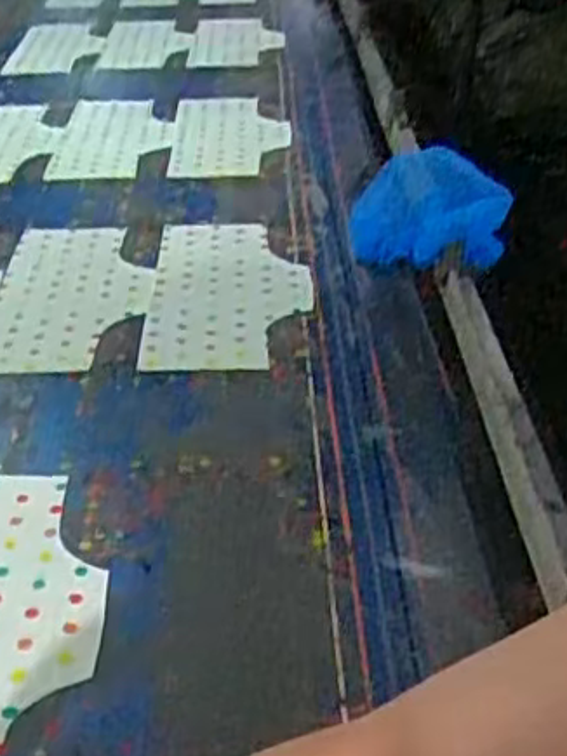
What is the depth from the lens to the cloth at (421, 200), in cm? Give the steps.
Edges: (351, 208), (511, 207)
Physical span across the view ≈ 17.2 cm
Span in pixels = √((511 - 351)² + (208 - 207)²) = 160 px
Focal length ≈ 1030 px
Distance from the camera = focal length · physical span / span in pixels = 1030 · 17.2 / 160 = 110.7 cm
